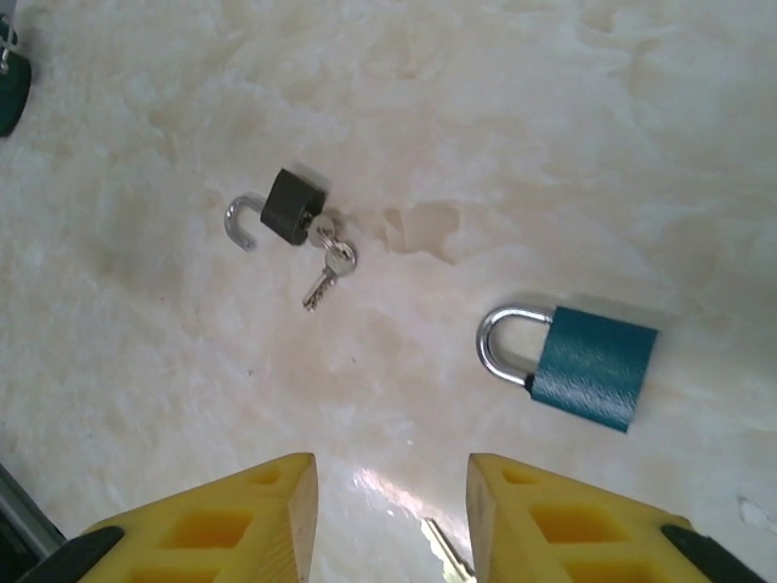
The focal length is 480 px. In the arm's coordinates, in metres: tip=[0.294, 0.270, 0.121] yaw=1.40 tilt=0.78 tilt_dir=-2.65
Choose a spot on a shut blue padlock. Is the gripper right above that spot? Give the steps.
Shut blue padlock: pixel (591, 366)
Where the gripper would land: (537, 419)
Error right in the picture ≈ 0.024 m
Error up in the picture ≈ 0.020 m
Picture right, in the arm's axes = (cos(yaw), sin(yaw)) = (cos(1.40), sin(1.40)) = (0.170, 0.985)
Picture up, in the arm's axes = (-sin(yaw), cos(yaw)) = (-0.985, 0.170)
Move = error right · picture right + error up · picture up = 0.024 · (0.170, 0.985) + 0.020 · (-0.985, 0.170) = (-0.016, 0.027) m
Goal = tip + move = (0.294, 0.270) + (-0.016, 0.027) = (0.278, 0.297) m
Distance to move = √((-0.016)² + 0.027²) = 0.031 m
Lined up (within 0.02 m)? 0.031 ≥ 0.02, so no
